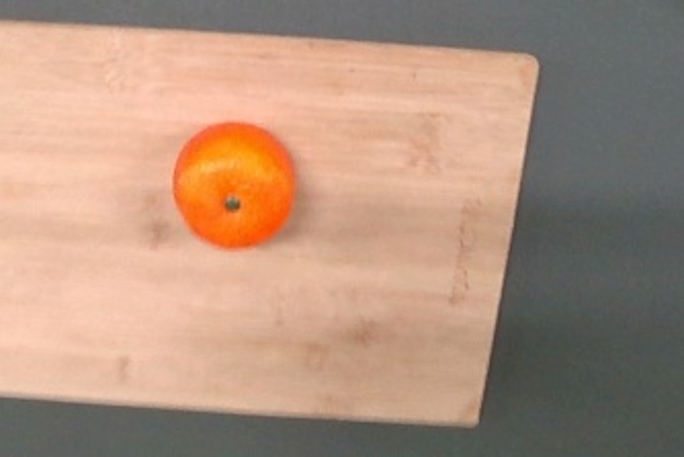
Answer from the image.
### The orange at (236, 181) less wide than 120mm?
Yes

